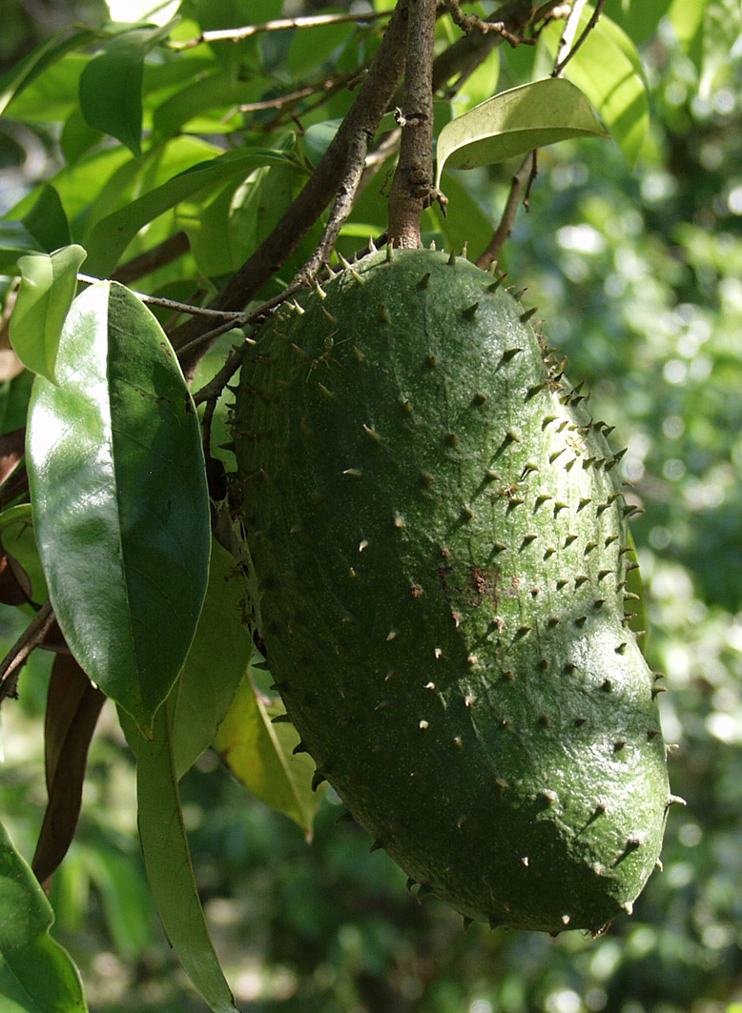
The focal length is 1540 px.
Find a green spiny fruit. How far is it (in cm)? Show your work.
Pixel: (452, 590)
Opposite edges: (351, 271), (559, 929)
Size in the image = √((559 − 351)² + (929 − 271)²) = 690 px
Physical size ≈ 20.4 cm
Depth = focal length × physical size / size in the image = 1540 × 20.4 / 690 = 45.5 cm
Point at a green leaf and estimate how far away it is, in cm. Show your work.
Pixel: (121, 497)
Opposite edges: (102, 282), (139, 725)
Size in the image = √((139 − 102)² + (725 − 282)²) = 445 px
Physical size ≈ 12.4 cm
Depth = focal length × physical size / size in the image = 1540 × 12.4 / 445 = 42.9 cm
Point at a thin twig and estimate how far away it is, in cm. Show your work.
Pixel: (275, 27)
Opposite edges: (167, 45), (390, 12)
Size in the image = √((390 − 167)² + (45 − 12)²) = 225 px
Physical size ≈ 9.2 cm
Depth = focal length × physical size / size in the image = 1540 × 9.2 / 225 = 63.0 cm
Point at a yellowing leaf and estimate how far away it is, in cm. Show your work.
Pixel: (517, 124)
Opposite edges: (438, 150), (587, 101)
Size in the image = √((587 − 438)² + (150 − 101)²) = 157 px
Physical size ≈ 5.2 cm
Depth = focal length × physical size / size in the image = 1540 × 5.2 / 157 = 51.0 cm
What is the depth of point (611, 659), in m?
0.468
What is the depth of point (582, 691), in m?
0.457
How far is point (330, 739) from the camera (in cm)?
45.7
